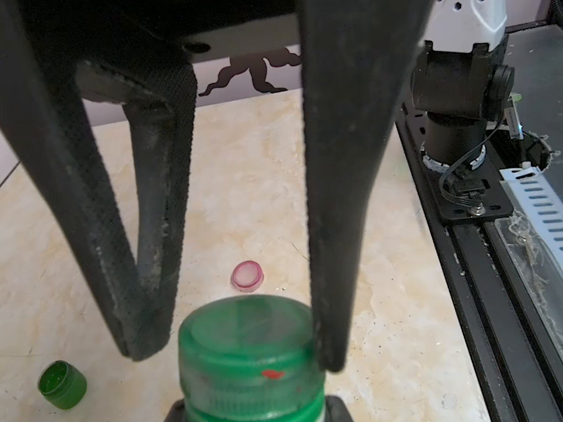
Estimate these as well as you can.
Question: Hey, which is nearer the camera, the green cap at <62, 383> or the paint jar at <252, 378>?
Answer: The paint jar

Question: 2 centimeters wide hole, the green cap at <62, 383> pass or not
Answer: No

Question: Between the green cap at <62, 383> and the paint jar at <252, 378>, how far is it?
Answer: Approximately 346 millimeters

